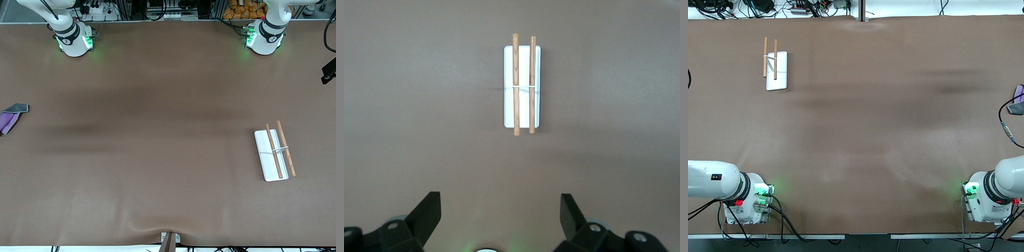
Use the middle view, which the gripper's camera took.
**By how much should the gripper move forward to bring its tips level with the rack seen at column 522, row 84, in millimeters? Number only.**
389

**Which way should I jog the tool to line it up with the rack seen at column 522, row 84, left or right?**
right

